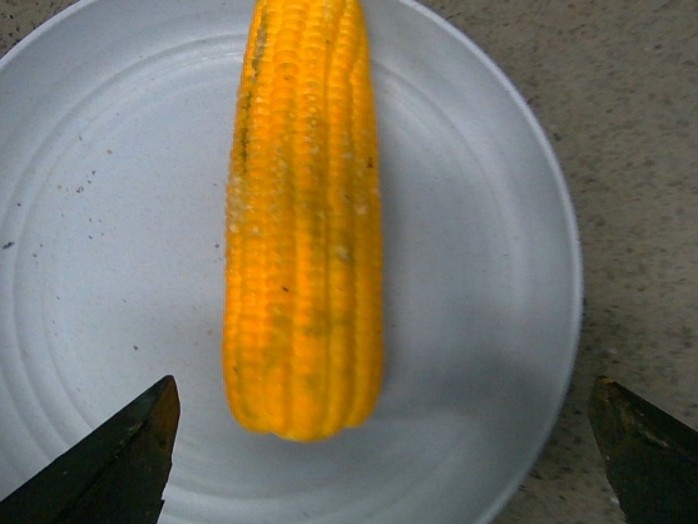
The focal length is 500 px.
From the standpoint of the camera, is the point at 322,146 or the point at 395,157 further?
the point at 395,157

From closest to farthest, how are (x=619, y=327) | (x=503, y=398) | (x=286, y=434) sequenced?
(x=286, y=434), (x=503, y=398), (x=619, y=327)

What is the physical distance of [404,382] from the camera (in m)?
0.18

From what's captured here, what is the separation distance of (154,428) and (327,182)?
0.08 m

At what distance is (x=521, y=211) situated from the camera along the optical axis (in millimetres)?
181

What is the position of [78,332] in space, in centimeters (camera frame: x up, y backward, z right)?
(-2.6, -17.7, -9.8)

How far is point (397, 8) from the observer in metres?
0.18

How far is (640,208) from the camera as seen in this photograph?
20.1 cm

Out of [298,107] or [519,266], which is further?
[519,266]

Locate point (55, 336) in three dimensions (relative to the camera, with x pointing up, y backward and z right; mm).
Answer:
(-27, -176, -106)

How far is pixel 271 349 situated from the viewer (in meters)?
0.13

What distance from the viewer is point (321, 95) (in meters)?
0.15

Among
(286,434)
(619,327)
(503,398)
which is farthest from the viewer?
(619,327)

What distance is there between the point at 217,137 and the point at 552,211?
0.13 metres

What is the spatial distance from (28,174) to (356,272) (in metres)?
0.13

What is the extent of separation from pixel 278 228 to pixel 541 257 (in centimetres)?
9.4

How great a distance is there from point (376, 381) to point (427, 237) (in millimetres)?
66

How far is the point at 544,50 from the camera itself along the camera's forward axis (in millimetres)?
214

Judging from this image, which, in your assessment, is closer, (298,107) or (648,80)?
(298,107)

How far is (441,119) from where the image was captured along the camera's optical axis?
0.19 meters

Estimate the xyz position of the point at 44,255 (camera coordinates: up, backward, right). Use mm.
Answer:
(3, -180, -113)

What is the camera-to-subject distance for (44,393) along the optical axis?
17.0cm

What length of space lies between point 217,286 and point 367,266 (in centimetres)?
6.4
